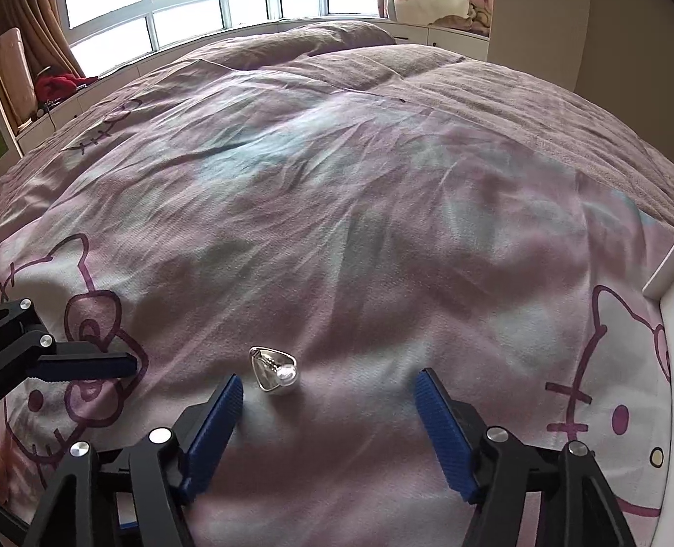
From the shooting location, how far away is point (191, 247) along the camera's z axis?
155 millimetres

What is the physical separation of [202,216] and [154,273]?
1.77 inches

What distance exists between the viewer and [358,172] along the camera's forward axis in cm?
18.4

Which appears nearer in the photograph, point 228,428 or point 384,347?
point 228,428

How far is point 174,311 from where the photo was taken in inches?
5.32

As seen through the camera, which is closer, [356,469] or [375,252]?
[356,469]

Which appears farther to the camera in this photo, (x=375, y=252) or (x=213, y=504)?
(x=375, y=252)

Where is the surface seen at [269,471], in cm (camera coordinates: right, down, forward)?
(-2.7, 7.8, 9.9)

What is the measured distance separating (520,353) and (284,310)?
0.113 metres

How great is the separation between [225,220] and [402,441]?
5.77 inches

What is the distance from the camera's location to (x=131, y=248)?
0.506ft

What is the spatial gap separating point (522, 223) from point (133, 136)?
0.356m

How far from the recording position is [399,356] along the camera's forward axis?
0.408 ft

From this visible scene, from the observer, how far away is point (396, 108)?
0.253m

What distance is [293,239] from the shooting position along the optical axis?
6.18 inches

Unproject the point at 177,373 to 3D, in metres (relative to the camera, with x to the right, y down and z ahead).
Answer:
(-0.074, 0.045, 0.119)

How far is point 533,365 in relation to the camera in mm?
113

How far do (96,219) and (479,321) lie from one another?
0.832ft

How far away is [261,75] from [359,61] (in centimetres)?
16.9

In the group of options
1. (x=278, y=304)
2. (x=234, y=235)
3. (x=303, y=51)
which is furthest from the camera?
(x=303, y=51)

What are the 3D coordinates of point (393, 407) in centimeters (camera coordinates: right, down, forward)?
(2.3, 5.4, 11.3)

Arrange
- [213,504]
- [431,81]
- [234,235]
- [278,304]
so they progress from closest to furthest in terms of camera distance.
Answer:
1. [213,504]
2. [278,304]
3. [234,235]
4. [431,81]

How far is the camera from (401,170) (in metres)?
0.186
